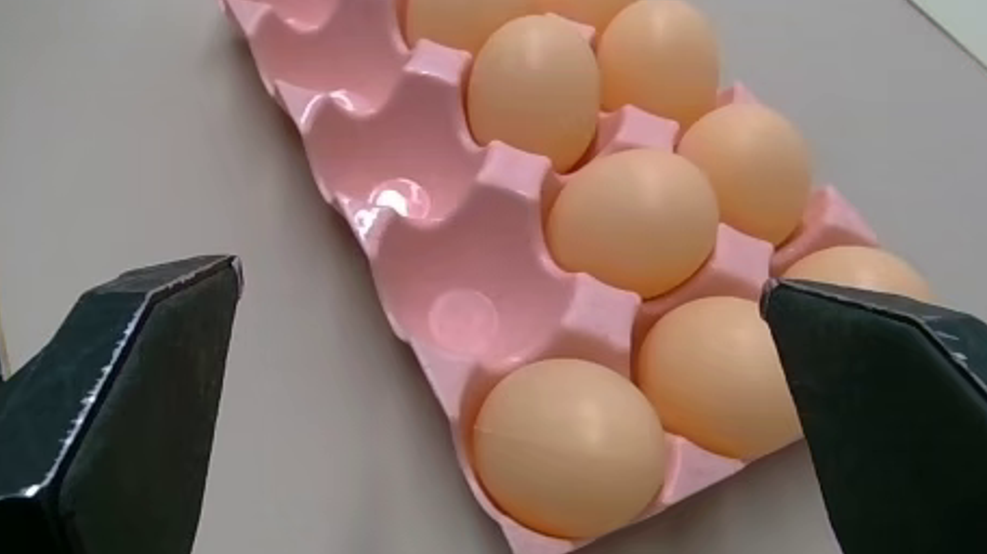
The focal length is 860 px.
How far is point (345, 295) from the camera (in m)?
0.24
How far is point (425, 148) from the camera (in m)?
0.25
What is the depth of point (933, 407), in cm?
7.2
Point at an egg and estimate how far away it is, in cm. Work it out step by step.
Pixel: (570, 449)
Edges: (516, 371), (618, 524)
Size in pixels = √((618 - 516)² + (524 - 371)²) = 184 px
True size ≈ 3.8 cm
Depth = focal length · true size / size in pixels = 860 · 3.8 / 184 = 17.8 cm
